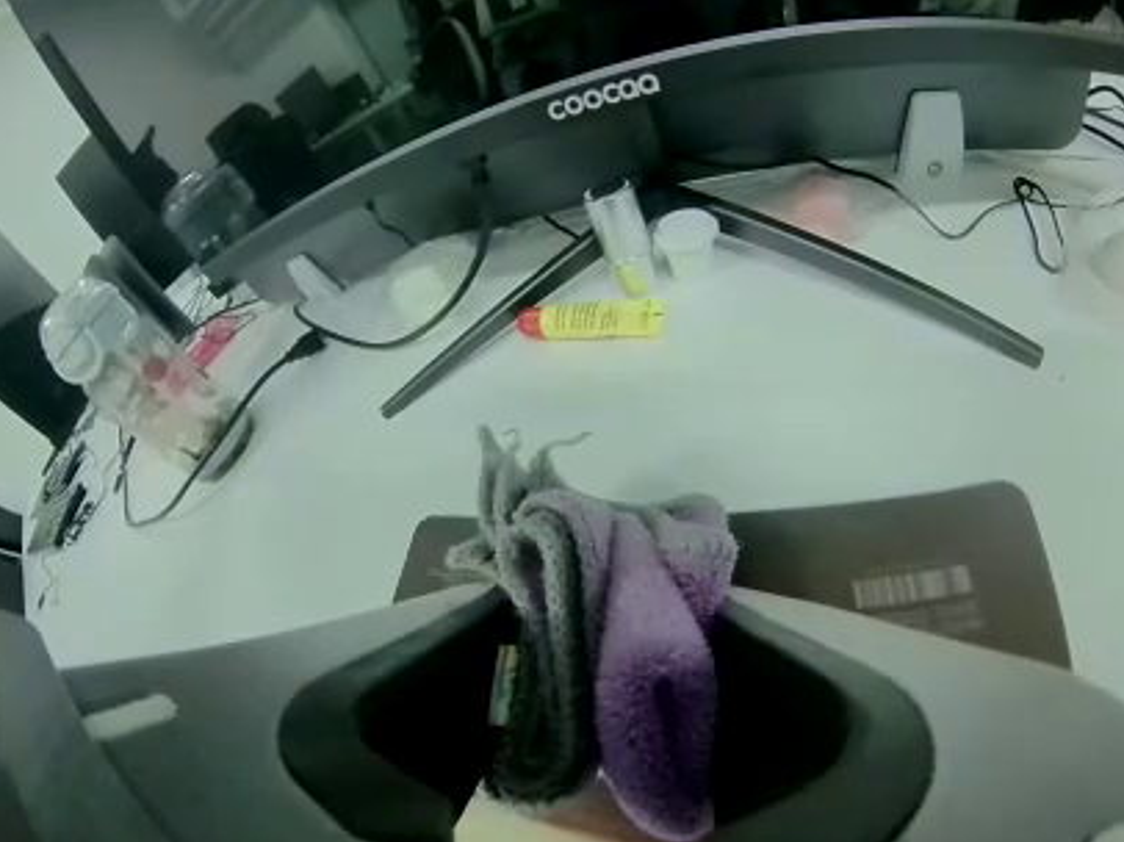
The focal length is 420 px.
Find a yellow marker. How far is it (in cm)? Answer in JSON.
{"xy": [577, 319], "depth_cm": 21.9}
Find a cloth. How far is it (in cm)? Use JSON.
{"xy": [618, 588], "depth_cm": 8.4}
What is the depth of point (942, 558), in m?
0.102
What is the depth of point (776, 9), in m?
0.111
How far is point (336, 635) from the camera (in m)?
0.062
